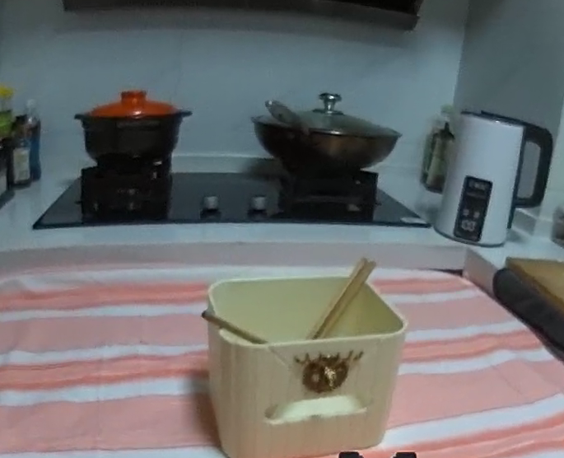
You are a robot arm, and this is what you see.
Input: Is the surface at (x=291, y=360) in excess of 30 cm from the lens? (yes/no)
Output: yes
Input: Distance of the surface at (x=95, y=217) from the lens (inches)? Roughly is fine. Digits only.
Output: 36
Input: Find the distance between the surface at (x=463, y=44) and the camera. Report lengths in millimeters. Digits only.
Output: 1367
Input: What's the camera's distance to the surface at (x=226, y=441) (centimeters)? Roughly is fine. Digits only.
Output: 42
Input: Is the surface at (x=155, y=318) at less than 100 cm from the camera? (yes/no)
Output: yes
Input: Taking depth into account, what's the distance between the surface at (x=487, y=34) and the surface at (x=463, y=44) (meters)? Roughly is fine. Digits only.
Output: 0.13
